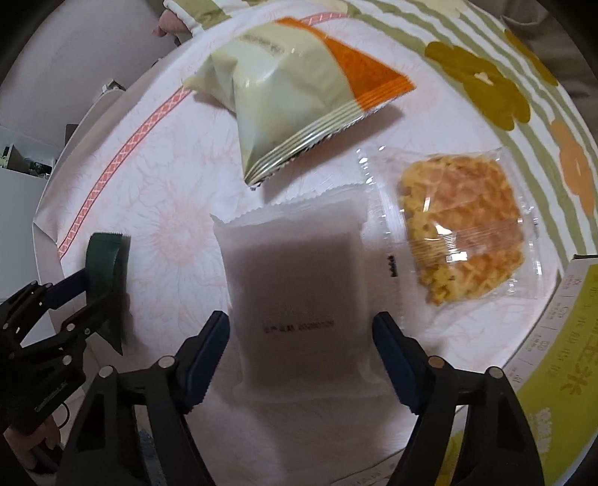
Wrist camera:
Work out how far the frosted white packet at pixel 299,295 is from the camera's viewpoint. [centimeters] around 11.1 centimeters
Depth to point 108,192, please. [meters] around 0.135 meters
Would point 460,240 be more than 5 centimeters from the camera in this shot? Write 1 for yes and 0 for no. 1
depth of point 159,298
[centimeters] around 12.7 centimeters
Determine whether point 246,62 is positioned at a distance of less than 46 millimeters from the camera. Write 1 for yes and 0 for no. 0
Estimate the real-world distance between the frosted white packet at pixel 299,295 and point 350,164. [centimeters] around 7.3 centimeters
